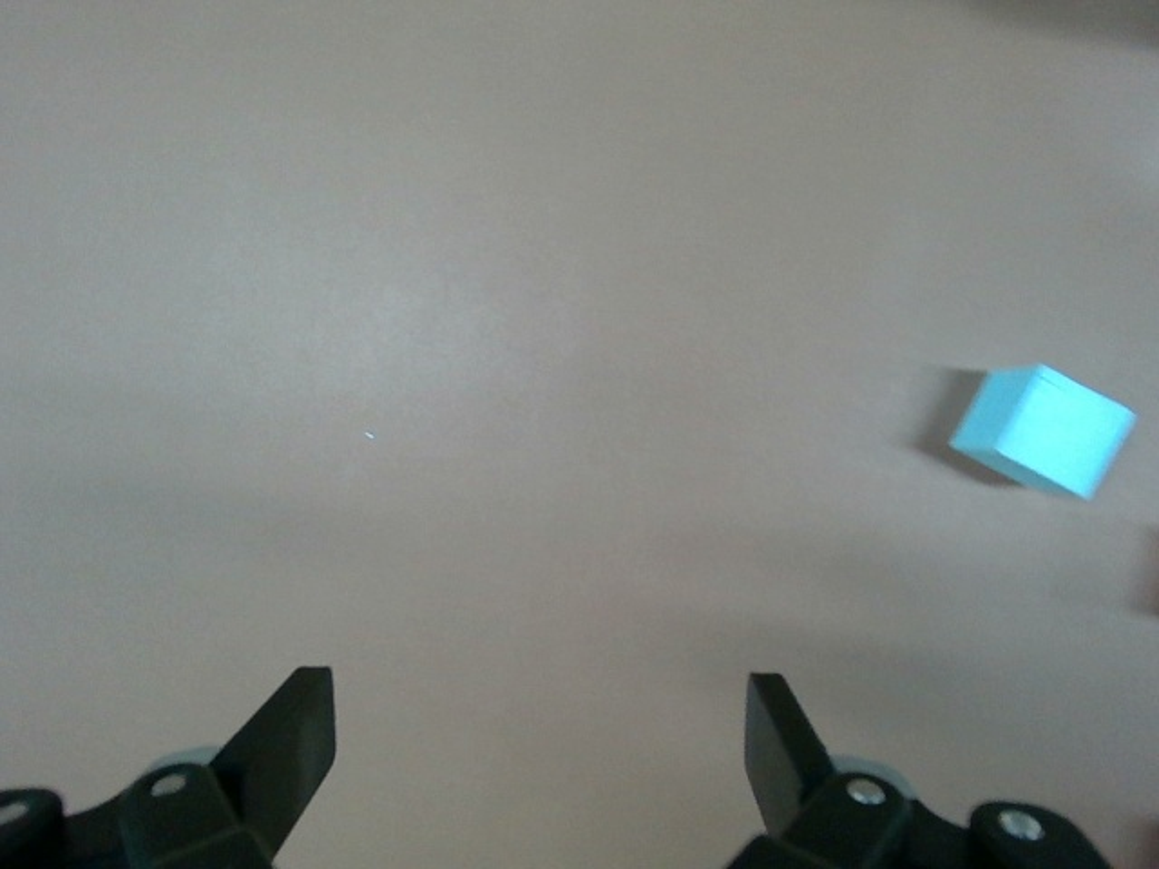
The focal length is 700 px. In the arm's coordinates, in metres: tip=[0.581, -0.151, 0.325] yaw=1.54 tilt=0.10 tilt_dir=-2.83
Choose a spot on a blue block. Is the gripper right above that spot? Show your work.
Blue block: pixel (1036, 426)
Spot straight below the gripper: (588, 535)
Offset right in the image ≈ 0.273 m
Offset up in the image ≈ 0.069 m
Image right, in the arm's axes = (cos(yaw), sin(yaw)) = (cos(1.54), sin(1.54)) = (0.031, 1.000)
Image up, in the arm's axes = (-sin(yaw), cos(yaw)) = (-1.000, 0.031)
Move = offset right × image right + offset up × image up = 0.273 × (0.031, 1.000) + 0.069 × (-1.000, 0.031) = (-0.061, 0.275) m
New position = tip + move = (0.581, -0.151) + (-0.061, 0.275) = (0.520, 0.124) m
Length of the move = √((-0.061)² + 0.275²) = 0.282 m
Lined up (within 0.02 m)? 0.282 ≥ 0.02, so no
